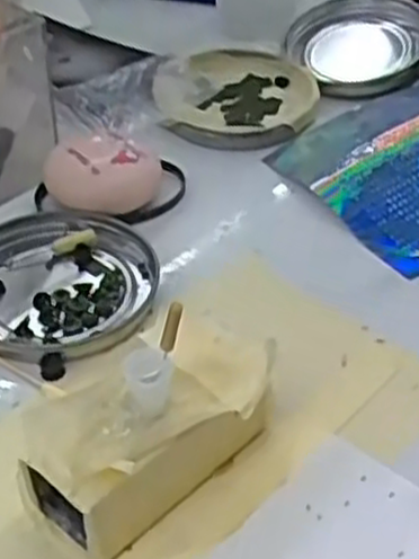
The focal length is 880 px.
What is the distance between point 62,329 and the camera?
1.105 feet

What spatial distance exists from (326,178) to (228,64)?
0.115m

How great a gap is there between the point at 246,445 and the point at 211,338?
0.039m

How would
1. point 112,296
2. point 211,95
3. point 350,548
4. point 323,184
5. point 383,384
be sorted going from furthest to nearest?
point 211,95 > point 323,184 > point 112,296 > point 383,384 > point 350,548

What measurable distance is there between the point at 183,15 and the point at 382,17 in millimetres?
120

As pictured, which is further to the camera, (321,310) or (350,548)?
(321,310)

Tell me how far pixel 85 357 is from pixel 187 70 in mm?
200

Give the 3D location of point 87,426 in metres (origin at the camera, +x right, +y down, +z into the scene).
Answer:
(-0.036, 0.043, 0.259)

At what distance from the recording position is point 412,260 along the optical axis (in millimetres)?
368

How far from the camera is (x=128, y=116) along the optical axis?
17.08 inches

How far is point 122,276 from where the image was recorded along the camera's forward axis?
1.182 feet

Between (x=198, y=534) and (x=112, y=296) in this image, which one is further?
(x=112, y=296)

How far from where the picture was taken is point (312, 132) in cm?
43.3

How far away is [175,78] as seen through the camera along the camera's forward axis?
46.1 centimetres

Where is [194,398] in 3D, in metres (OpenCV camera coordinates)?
(-0.005, 0.036, 0.269)

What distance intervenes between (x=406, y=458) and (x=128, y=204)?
166mm

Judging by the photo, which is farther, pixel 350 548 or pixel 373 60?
pixel 373 60

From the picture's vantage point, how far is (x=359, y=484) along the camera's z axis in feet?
0.923

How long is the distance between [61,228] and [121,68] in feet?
0.415

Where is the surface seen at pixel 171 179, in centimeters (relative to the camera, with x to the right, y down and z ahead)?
(-1.7, -4.4, 40.7)

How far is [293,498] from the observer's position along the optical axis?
0.278 meters

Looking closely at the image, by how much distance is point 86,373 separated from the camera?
321 millimetres

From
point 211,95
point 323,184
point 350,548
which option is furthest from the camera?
point 211,95
